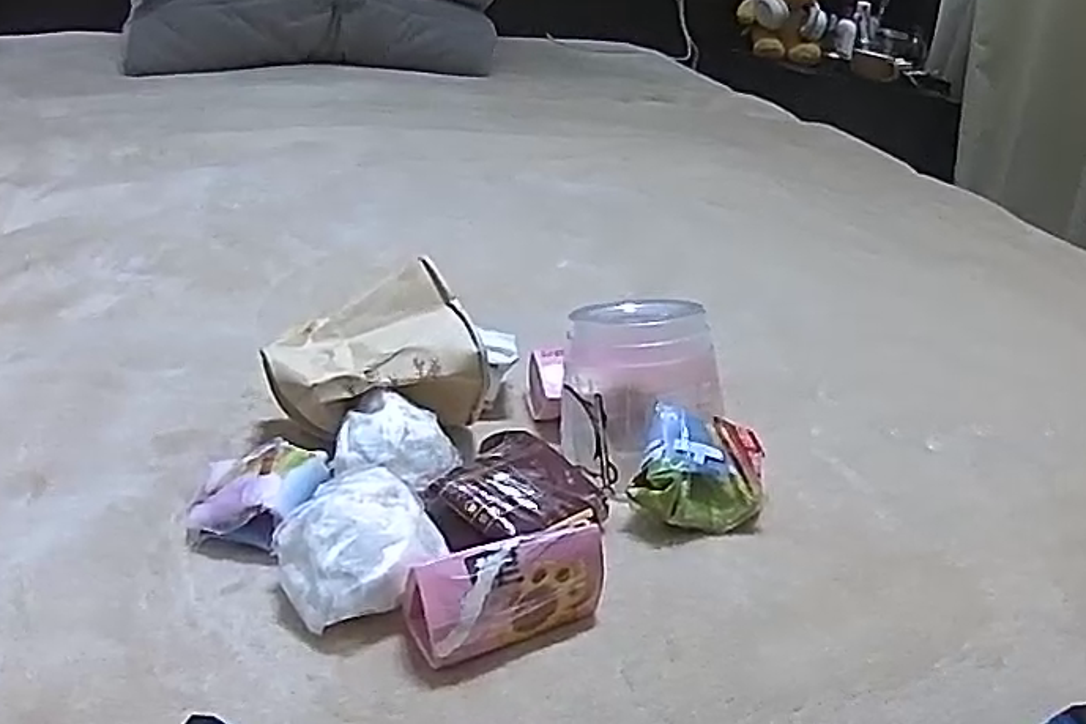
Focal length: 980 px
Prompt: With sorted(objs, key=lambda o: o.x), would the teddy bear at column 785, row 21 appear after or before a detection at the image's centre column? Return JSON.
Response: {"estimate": "after"}

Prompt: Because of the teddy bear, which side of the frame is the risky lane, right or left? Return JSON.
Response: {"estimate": "right"}

